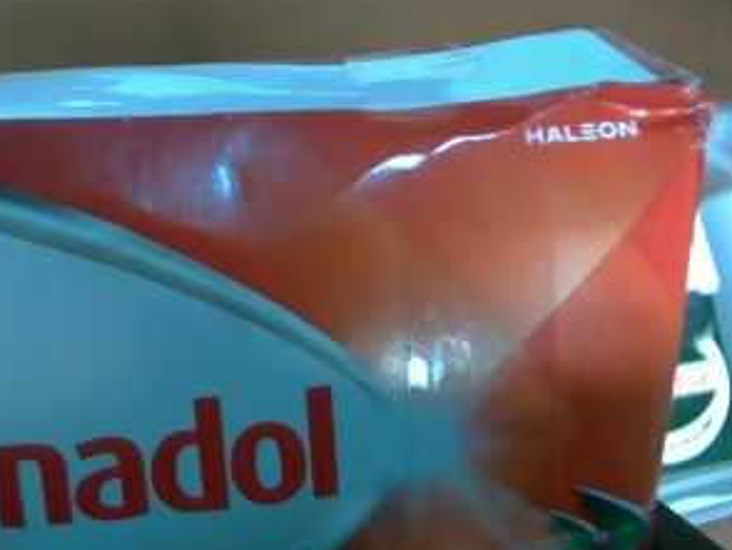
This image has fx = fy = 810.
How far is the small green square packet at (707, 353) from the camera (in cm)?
32.5
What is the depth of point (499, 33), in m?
0.40
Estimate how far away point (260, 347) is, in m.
0.06
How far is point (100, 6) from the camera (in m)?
0.35
